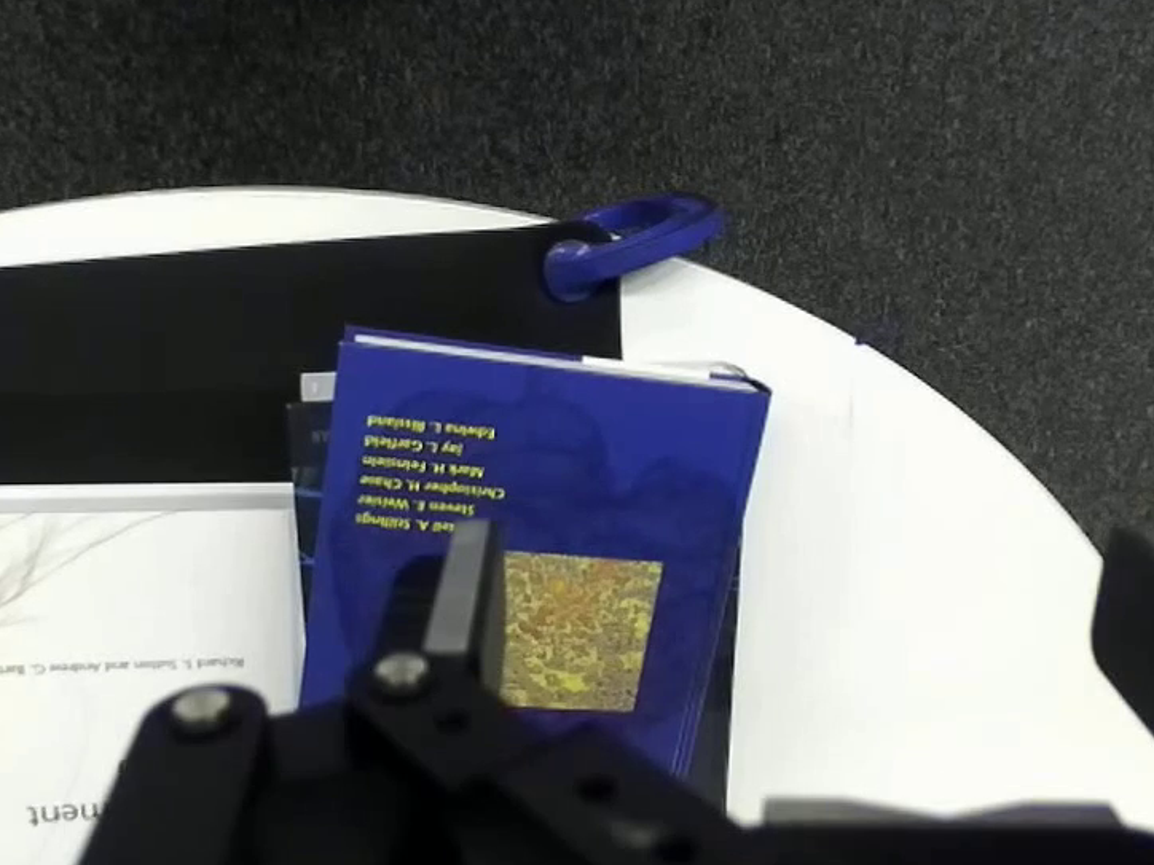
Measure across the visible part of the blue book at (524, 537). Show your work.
Real span ≈ 18.3 cm
Edge pixels: (321, 500), (733, 577)
Span in the image = √((733 − 321)² + (577 − 500)²) = 419 px
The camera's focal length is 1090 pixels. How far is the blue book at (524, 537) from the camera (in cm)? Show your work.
Depth = focal length × real span ÷ span in the image = 1090 × 18.3 ÷ 419 = 47.6 cm
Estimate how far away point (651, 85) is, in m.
1.21
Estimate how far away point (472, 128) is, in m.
1.19
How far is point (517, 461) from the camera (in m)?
0.46
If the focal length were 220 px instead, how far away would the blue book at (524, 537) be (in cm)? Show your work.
Depth = focal length × real span ÷ span in the image = 220 × 18.3 ÷ 419 = 9.6 cm
